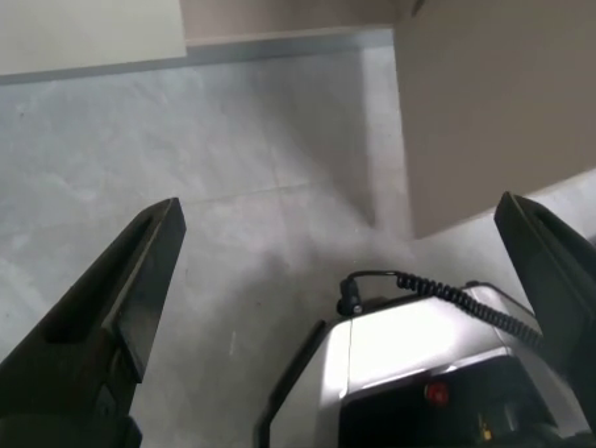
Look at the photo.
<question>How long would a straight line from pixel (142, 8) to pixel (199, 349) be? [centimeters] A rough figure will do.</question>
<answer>53 centimeters</answer>
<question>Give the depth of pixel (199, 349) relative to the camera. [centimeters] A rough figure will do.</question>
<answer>74 centimeters</answer>
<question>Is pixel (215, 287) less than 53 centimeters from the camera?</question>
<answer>nope</answer>
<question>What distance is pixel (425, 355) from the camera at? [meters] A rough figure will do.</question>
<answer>0.54 meters</answer>
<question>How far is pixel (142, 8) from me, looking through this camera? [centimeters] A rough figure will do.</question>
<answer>59 centimeters</answer>
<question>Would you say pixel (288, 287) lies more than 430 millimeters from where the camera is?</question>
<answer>yep</answer>
